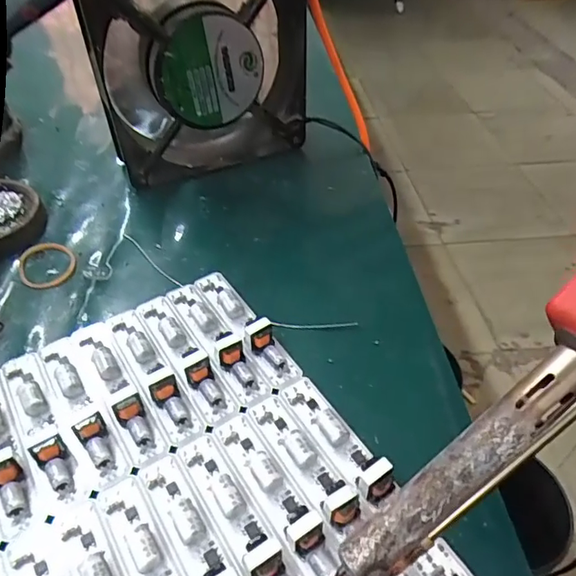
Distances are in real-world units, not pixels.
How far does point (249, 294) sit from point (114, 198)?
4.87 inches

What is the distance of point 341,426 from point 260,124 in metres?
0.219

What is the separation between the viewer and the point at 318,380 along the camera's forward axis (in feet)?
0.694

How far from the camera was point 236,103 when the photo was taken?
309mm

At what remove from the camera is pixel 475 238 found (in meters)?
1.473

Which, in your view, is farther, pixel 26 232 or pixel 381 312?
pixel 26 232

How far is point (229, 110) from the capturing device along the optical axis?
0.309 meters

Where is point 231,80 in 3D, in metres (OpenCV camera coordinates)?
(-0.033, -0.123, 0.299)

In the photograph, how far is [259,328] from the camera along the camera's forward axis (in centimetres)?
21.4

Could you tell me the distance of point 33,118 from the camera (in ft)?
1.284

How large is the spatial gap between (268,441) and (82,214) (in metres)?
0.190

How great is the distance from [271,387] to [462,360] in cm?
102.2

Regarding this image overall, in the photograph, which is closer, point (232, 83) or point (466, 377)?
point (232, 83)

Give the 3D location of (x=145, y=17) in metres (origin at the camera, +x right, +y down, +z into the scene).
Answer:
(-0.073, -0.139, 0.260)

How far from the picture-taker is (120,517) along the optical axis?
17.2 cm

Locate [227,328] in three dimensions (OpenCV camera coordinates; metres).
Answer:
(-0.027, 0.018, 0.230)

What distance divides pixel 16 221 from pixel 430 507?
26.2 cm

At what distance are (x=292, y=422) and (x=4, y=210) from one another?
0.707 ft

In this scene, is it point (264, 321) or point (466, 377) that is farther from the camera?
point (466, 377)

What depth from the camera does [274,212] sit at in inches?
11.88

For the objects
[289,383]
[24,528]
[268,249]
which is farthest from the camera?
[268,249]

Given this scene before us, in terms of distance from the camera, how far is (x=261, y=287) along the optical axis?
25.2 centimetres

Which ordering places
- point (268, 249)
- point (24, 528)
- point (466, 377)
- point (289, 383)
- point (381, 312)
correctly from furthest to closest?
point (466, 377) → point (268, 249) → point (381, 312) → point (289, 383) → point (24, 528)
